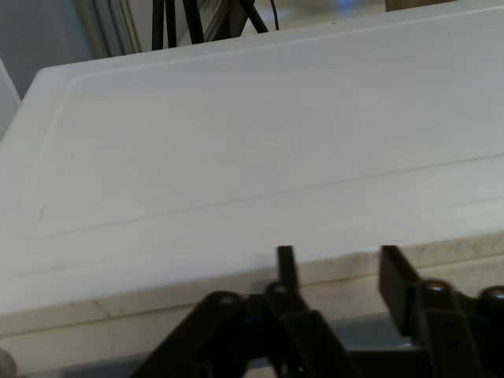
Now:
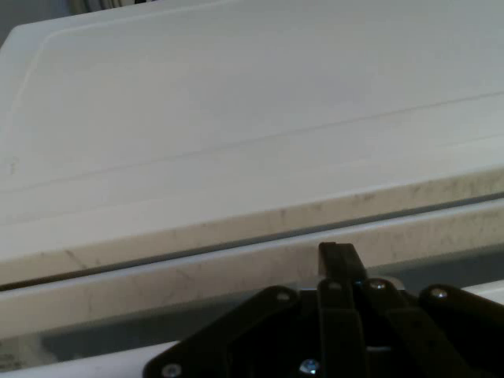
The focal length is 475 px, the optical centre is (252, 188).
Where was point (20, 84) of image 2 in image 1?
[48, 129]
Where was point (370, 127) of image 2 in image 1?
[379, 184]
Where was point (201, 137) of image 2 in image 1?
[219, 188]
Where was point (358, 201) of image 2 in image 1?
[367, 259]
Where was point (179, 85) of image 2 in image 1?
[199, 134]
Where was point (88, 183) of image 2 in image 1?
[113, 232]
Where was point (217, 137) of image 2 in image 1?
[234, 189]
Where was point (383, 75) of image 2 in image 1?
[392, 131]
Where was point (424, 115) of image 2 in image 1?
[430, 174]
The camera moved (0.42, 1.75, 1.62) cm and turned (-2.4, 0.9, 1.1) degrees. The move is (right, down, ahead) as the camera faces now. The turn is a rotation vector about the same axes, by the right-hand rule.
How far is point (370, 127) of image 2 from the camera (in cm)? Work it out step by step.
Same point in image 1: (379, 184)
Lens distortion: small
Without the rotation = (379, 184) rotated by (2.4, -0.9, -1.1) degrees = (371, 162)
Disparity in y = 162 - 127 = 35 px
Pixels from centre = 162 - 188 = -26 px
Depth = (focal length × move down - pixels from centre × move ahead) / disparity = (475 × 1.75 - (-26) × 1.62) / 35 = (831.25 - (-42.12)) / 35 = 873.37 / 35 = 25.0 cm
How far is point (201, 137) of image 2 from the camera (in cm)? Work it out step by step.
Same point in image 1: (219, 188)
Lens distortion: small
Without the rotation = (219, 188) rotated by (2.4, -0.9, -1.1) degrees = (211, 169)
Disparity in y = 169 - 137 = 32 px
Pixels from centre = 169 - 188 = -19 px
Depth = (focal length × move down - pixels from centre × move ahead) / disparity = (475 × 1.75 - (-19) × 1.62) / 32 = (831.25 - (-30.78)) / 32 = 862.03 / 32 = 26.9 cm
